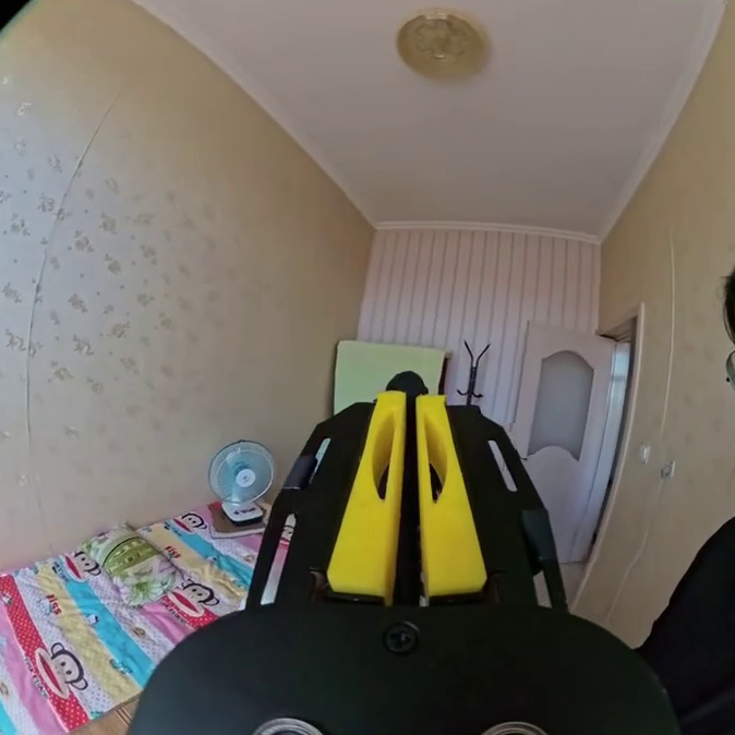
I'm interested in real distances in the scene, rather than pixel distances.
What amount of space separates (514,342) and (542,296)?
559 millimetres

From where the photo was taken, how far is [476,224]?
289.2cm

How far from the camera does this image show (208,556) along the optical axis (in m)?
1.24

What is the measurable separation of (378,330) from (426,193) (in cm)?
142.5

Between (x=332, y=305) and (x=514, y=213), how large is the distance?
1938 millimetres

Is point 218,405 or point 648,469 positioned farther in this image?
point 218,405

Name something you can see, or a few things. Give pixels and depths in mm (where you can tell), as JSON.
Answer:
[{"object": "small fan", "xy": [240, 473], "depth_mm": 1593}, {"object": "mat", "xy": [51, 699]}, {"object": "white door", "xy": [564, 454], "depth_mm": 2235}]

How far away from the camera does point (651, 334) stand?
1347 mm

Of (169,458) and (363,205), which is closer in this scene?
(169,458)

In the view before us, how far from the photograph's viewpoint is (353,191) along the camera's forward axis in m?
2.71

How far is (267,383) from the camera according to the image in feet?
7.22

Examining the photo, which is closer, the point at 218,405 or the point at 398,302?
the point at 218,405

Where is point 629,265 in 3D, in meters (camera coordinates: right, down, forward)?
(1.949, -0.850, 1.721)

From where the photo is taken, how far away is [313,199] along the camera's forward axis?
2.34 m

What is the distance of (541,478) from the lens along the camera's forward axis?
2266 mm

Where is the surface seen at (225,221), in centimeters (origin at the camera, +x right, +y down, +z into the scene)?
(-87.2, -87.3, 166.1)

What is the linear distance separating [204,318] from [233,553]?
4.163 feet

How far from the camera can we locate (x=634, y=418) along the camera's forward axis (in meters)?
1.43
